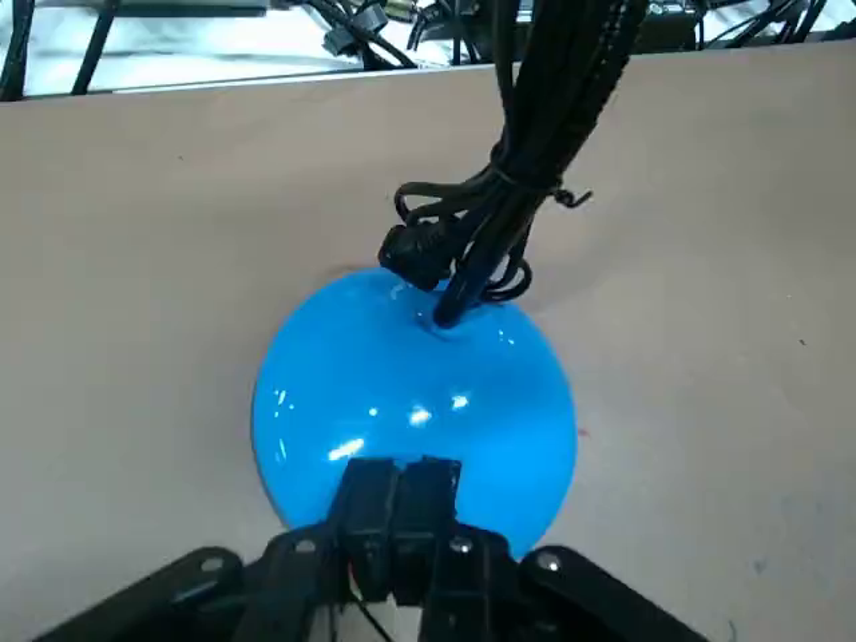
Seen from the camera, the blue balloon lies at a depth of 22 centimetres.
